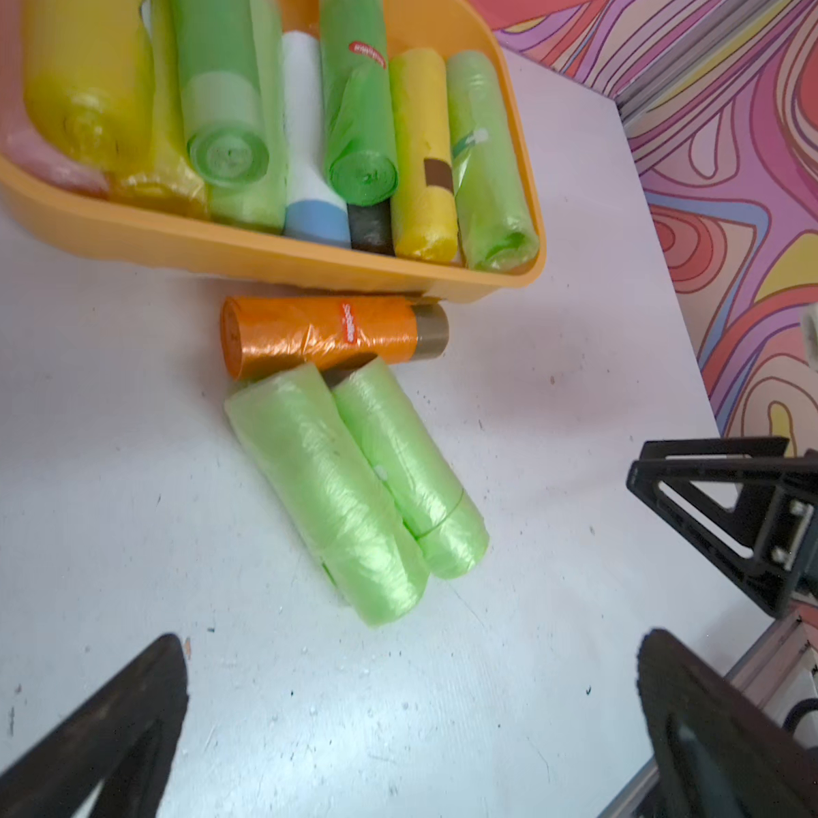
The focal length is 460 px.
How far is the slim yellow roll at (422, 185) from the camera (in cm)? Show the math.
True size ~ 13.8 cm
Edge pixels: (417, 48), (426, 260)
Size in pixels = sqrt((426 - 417)**2 + (260 - 48)**2) = 212 px
Distance from the camera = focal length * true size / size in pixels = 460 * 13.8 / 212 = 29.9 cm
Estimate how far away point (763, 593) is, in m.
0.208
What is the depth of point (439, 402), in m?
0.357
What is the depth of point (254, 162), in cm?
23.8
